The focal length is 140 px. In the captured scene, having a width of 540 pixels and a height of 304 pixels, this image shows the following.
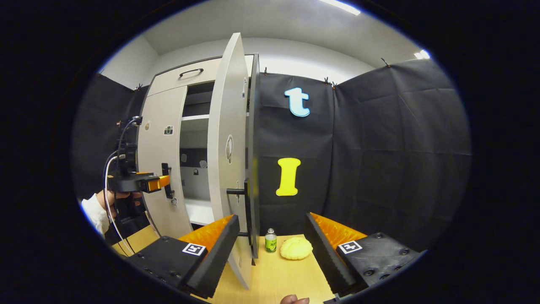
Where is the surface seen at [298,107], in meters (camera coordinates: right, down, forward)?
(0.208, -0.404, 0.939)

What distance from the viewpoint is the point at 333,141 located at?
1.025 metres

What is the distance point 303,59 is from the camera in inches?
38.92

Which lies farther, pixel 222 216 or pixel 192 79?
pixel 192 79

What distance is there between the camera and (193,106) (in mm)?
671

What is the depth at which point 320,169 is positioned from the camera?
1005 mm

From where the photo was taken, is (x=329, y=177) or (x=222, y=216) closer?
(x=222, y=216)

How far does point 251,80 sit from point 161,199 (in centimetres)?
61.5

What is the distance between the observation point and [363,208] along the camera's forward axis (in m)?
0.685

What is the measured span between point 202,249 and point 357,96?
3.768 feet

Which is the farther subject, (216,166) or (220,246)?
(216,166)

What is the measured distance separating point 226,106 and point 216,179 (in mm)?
119

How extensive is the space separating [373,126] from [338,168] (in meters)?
0.458

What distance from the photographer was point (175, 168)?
0.413 metres

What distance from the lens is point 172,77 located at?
373 millimetres

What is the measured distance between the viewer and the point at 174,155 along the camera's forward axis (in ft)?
1.357

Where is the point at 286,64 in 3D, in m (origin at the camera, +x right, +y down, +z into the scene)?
(0.141, -0.925, 0.962)
